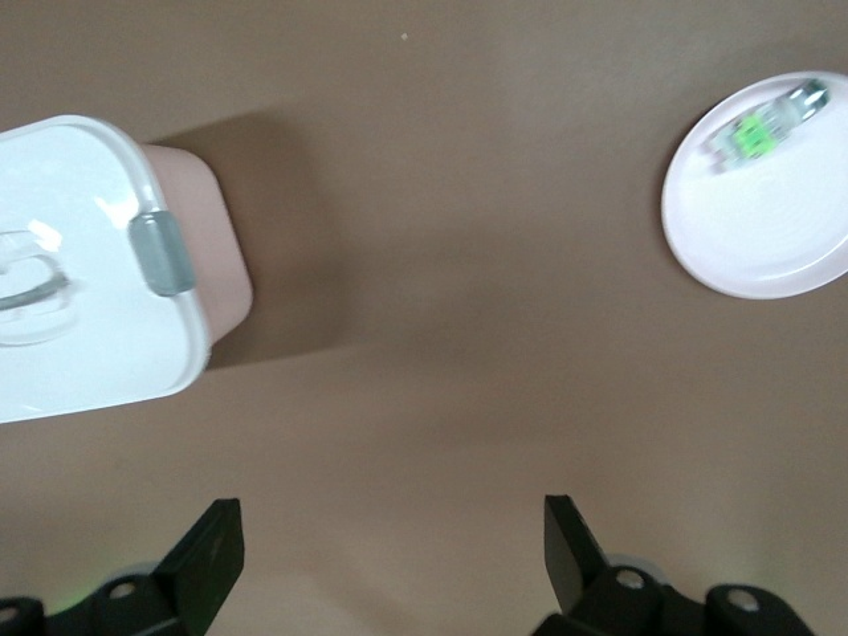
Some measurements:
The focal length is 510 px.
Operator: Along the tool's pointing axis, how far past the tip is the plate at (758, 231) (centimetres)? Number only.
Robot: 30.2
